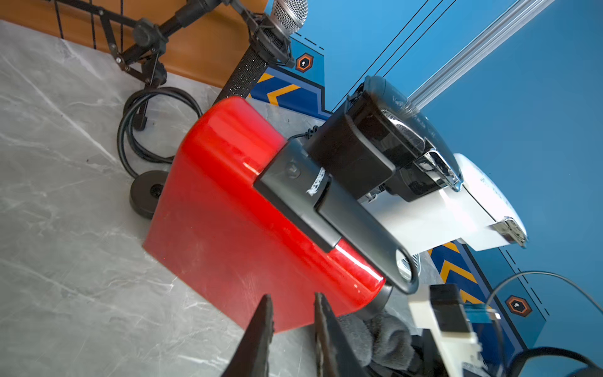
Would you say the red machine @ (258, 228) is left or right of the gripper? Left.
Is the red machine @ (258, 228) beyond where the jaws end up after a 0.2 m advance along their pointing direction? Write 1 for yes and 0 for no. 0
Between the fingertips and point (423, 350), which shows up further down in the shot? Point (423, 350).
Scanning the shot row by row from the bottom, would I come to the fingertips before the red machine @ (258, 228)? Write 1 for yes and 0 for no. 1.
